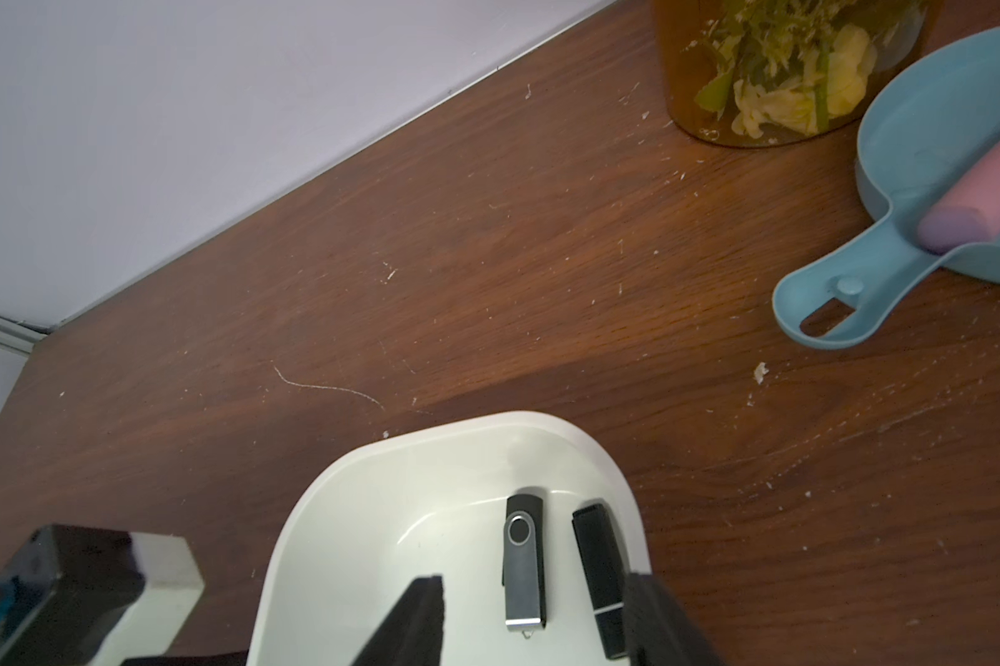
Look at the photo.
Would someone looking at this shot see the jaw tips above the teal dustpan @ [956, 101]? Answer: no
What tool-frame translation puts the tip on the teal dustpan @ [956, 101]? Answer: 9.0 inches right, 4.1 inches up, 7.6 inches forward
